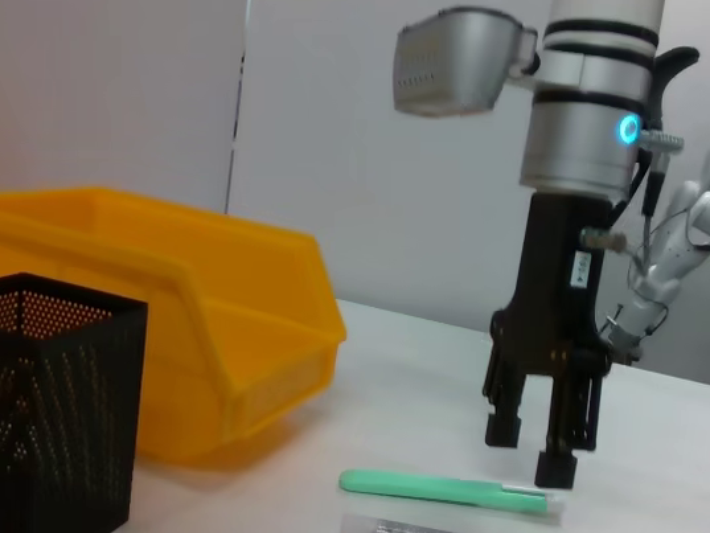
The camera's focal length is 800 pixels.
the spot at pixel (60, 20) z distance from camera (m): 0.594
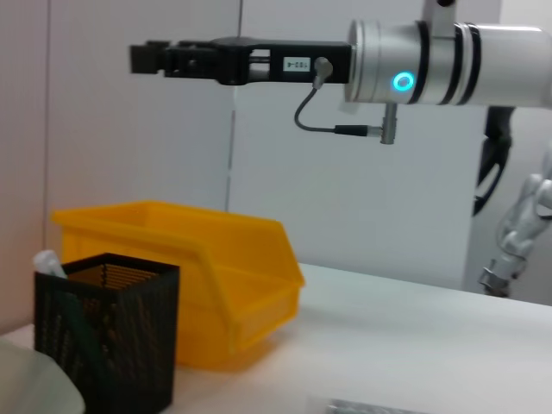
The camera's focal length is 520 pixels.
the spot at pixel (57, 124) z distance from camera (m): 0.552
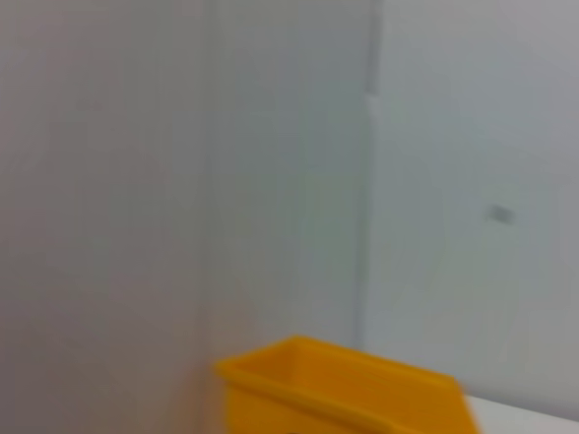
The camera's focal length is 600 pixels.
the spot at pixel (400, 38) z distance from camera (m): 0.878
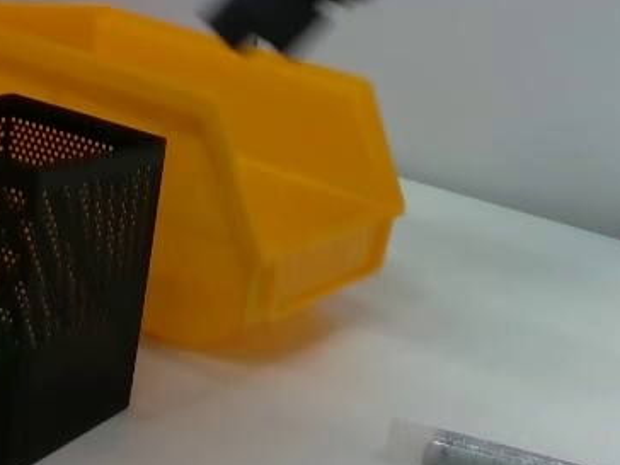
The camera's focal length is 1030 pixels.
the spot at pixel (237, 235) z distance from camera (m): 0.433
